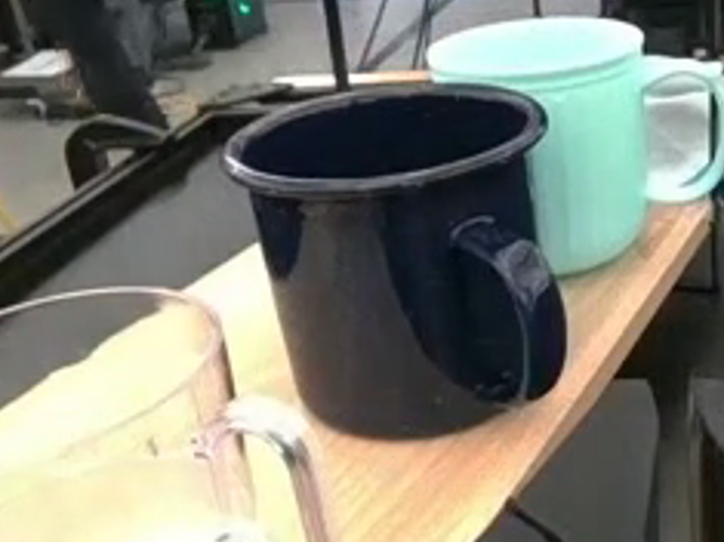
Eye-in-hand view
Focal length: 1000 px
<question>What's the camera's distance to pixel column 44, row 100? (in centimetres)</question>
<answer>441.8 centimetres</answer>
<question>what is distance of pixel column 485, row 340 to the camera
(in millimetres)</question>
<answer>311 millimetres</answer>
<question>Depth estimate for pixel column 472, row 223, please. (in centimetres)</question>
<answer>29.7 centimetres</answer>
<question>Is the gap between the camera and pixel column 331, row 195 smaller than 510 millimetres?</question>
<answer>Yes</answer>
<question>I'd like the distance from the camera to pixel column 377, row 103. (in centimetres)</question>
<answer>36.1 centimetres</answer>
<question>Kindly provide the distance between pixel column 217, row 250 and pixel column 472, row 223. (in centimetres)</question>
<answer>37.3 centimetres</answer>
